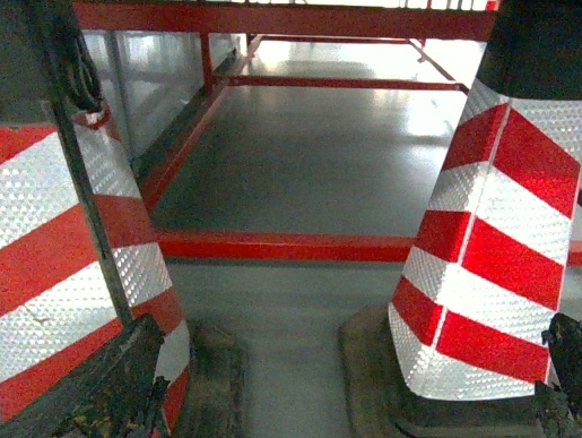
(1) How do pixel [224, 363] and pixel [33, 298] compare, which is closer to the camera?
Solution: pixel [33, 298]
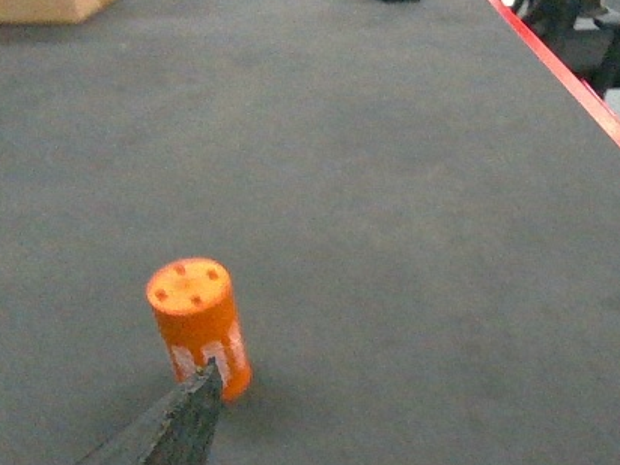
(2) How do pixel [312, 328] and pixel [504, 461] compare, which is closer to the camera?
Solution: pixel [504, 461]
